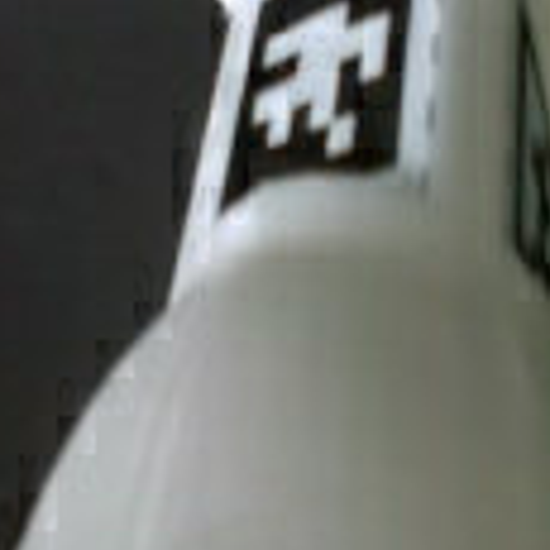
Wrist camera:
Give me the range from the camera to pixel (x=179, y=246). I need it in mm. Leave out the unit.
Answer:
271
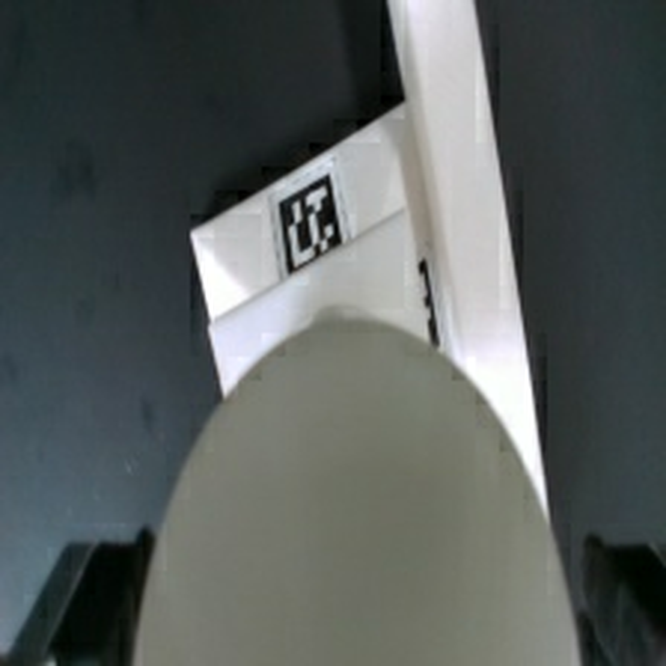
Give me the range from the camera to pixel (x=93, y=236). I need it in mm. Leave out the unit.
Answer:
183
